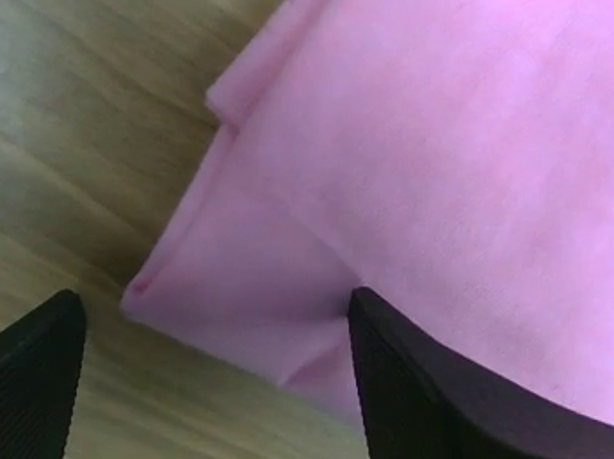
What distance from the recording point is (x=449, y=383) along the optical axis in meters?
0.096

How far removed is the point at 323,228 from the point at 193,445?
0.217ft

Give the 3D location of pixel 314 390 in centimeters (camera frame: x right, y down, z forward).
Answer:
(0.1, 3.8, 16.8)

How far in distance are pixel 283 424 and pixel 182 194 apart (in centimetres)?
6.4

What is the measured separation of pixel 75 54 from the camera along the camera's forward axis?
130 mm

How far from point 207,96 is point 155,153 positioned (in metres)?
0.016

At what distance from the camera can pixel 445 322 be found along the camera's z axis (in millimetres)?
152

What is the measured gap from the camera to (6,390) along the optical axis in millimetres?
97

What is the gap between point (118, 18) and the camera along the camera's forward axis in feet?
0.423

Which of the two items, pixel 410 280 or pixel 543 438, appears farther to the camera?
pixel 410 280

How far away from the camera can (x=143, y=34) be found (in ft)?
0.430

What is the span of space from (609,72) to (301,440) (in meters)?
0.107

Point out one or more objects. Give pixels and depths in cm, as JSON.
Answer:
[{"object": "pink t-shirt", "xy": [556, 86], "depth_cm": 13.5}]

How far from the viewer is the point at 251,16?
133 mm

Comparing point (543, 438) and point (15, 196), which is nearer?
point (543, 438)

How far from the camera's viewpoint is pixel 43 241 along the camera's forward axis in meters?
0.144

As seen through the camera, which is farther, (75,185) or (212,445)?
(212,445)

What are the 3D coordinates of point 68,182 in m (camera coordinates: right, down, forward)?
(-0.049, -0.010, 0.140)
